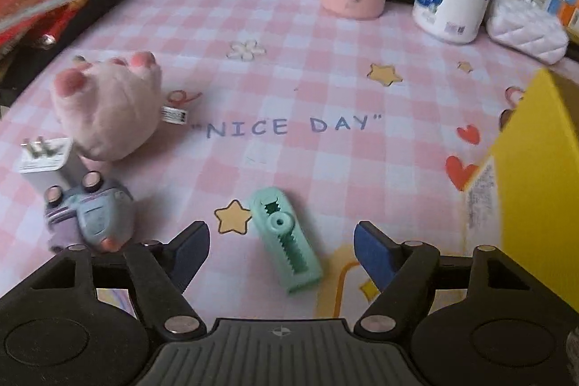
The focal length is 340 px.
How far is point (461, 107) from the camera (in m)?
0.288
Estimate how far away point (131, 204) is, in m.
0.197
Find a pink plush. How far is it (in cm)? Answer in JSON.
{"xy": [108, 104], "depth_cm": 19.9}
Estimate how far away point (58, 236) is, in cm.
16.6
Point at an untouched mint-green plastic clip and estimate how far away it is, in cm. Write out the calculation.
Position in the image: (295, 261)
Edge pixels: (265, 246), (301, 230)
Apparent span = √((301 − 265)² + (246 − 230)²) = 39 px
Real span ≈ 2.3 cm
Depth = focal length × real span ÷ apparent span = 340 × 2.3 ÷ 39 = 20.1 cm
